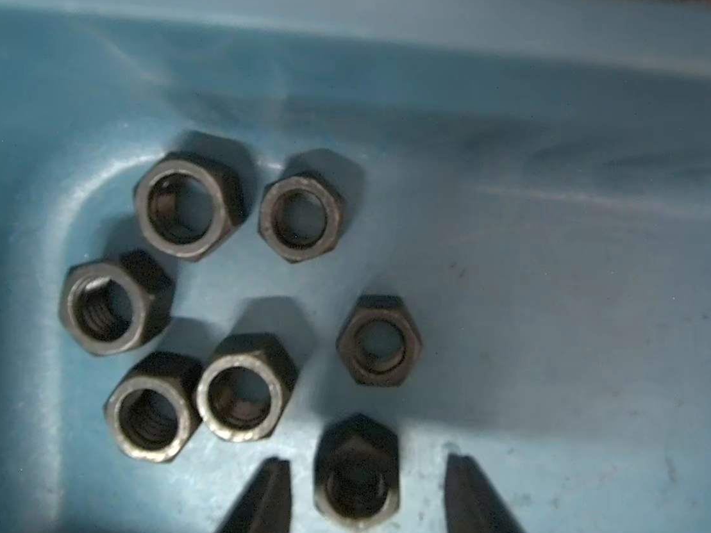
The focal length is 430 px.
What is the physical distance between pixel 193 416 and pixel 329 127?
0.235ft

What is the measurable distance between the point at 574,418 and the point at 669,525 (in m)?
0.039

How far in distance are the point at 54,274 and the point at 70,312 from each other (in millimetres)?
14

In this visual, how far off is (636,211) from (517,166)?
31 millimetres

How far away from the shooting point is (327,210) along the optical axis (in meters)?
0.097

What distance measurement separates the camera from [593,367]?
10.9 centimetres

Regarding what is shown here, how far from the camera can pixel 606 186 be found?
0.320 feet

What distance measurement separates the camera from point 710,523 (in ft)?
0.376

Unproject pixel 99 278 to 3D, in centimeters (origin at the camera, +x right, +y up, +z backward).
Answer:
(-5.9, -0.2, -10.3)

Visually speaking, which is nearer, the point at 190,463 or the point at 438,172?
the point at 438,172

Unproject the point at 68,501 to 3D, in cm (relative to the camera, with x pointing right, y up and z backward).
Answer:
(-7.8, -5.9, -12.6)

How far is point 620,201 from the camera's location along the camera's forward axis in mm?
99

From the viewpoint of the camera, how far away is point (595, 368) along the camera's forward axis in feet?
0.358

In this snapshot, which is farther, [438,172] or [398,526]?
[398,526]

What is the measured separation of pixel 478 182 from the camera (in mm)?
101

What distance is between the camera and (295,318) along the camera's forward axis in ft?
0.374

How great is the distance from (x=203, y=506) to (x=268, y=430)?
0.039 metres

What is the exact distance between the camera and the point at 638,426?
0.364 ft

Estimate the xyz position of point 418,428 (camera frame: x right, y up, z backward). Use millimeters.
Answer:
(17, -39, -116)

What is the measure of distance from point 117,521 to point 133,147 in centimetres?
9.6
